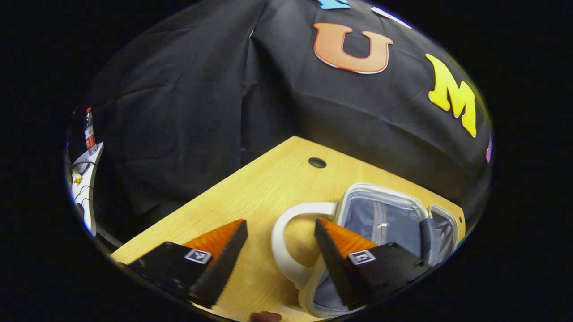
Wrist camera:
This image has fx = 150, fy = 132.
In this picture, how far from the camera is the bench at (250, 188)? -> 26.3 centimeters.
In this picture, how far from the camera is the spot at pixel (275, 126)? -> 55.1 centimeters.
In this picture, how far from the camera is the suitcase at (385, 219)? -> 17.5 centimeters.
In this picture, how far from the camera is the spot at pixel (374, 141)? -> 40.7 centimeters.
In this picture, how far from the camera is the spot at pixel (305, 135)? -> 51.9 centimeters.
